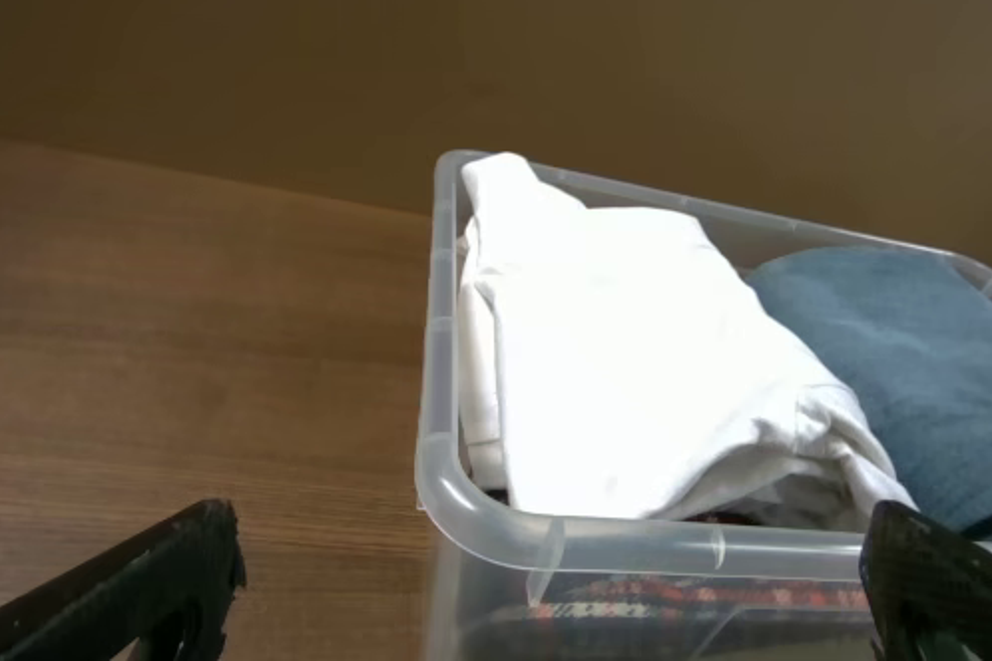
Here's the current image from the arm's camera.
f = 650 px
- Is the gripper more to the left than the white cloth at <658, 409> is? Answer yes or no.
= yes
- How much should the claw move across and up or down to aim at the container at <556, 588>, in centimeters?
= right 0.1, down 6.8
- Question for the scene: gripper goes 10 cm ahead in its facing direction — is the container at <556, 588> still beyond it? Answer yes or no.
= no
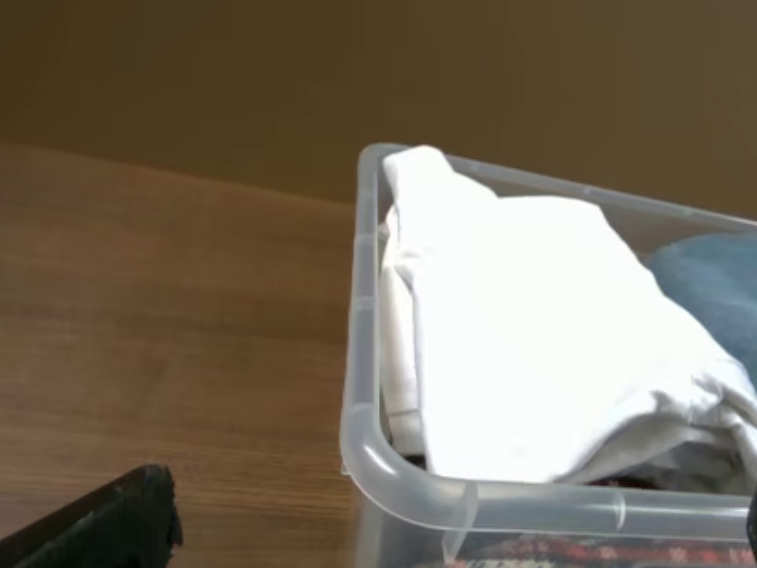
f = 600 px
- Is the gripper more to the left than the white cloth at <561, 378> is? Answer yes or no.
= yes
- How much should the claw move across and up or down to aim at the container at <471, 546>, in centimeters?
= right 0.2, down 6.8
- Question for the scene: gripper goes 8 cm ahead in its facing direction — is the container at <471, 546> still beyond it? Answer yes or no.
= no
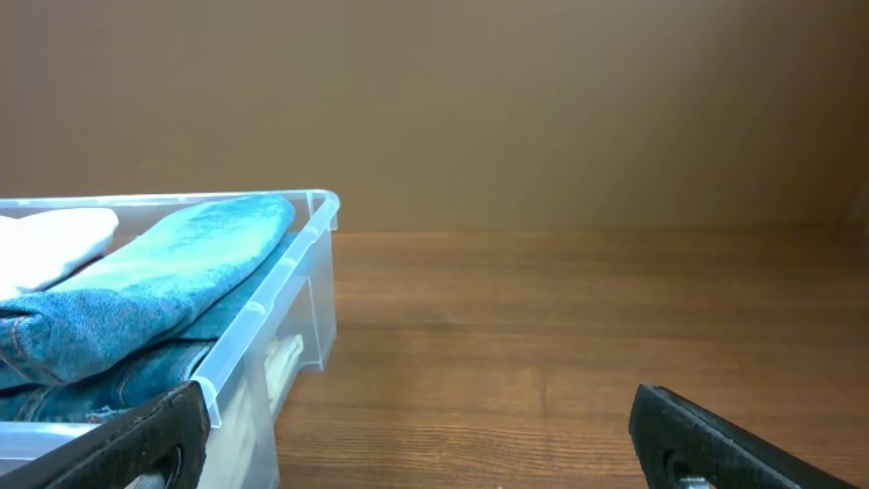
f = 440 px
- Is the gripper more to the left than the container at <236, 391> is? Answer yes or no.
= no
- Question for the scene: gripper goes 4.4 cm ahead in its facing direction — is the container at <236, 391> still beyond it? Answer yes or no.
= yes
